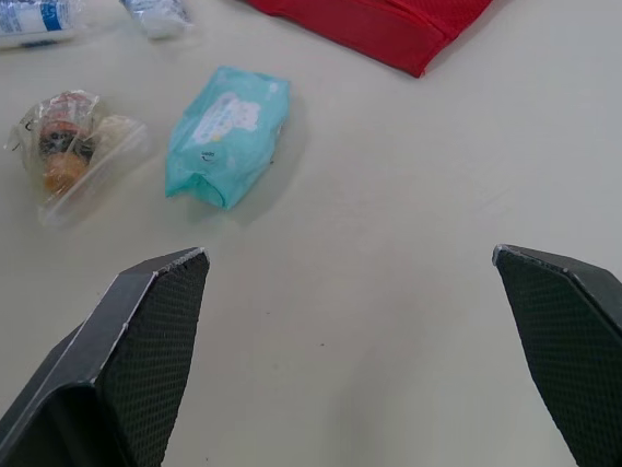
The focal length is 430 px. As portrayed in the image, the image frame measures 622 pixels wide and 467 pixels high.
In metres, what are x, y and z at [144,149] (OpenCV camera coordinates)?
(-0.093, -0.047, 0.237)

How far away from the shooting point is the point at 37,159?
0.225 metres

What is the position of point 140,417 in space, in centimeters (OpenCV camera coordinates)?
(-2.6, 2.8, 6.4)

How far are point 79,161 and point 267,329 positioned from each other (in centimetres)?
13.8

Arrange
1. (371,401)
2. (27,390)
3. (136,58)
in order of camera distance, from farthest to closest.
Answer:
(136,58) → (371,401) → (27,390)

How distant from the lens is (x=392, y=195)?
8.36 inches

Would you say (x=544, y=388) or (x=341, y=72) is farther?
(x=341, y=72)

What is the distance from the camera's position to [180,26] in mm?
307

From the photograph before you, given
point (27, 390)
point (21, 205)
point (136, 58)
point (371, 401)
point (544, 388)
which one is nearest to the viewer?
point (27, 390)

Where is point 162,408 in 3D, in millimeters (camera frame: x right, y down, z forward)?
(-25, 30, 71)

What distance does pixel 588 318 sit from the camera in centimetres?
6.8

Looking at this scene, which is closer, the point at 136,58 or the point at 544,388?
the point at 544,388

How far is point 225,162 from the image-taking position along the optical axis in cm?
20.8

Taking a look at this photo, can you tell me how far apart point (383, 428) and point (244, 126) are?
15.1cm

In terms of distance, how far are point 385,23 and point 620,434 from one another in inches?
11.83

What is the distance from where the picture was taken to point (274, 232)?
20.0 centimetres

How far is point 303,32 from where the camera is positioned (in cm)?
31.2

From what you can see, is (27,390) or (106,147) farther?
(106,147)

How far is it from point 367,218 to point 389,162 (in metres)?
0.041

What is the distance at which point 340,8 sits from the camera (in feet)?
1.049

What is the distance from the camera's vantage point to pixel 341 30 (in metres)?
0.305

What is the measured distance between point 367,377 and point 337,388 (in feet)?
0.038

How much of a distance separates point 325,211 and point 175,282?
0.433 ft
